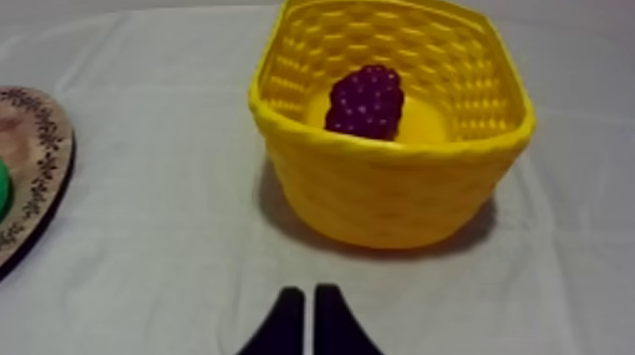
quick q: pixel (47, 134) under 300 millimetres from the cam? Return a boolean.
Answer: false
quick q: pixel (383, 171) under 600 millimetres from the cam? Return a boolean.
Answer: true
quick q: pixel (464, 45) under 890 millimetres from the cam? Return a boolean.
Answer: true
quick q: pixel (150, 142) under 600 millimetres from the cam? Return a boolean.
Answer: true
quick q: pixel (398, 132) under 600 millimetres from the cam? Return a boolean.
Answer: true
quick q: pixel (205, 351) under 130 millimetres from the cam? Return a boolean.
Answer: false
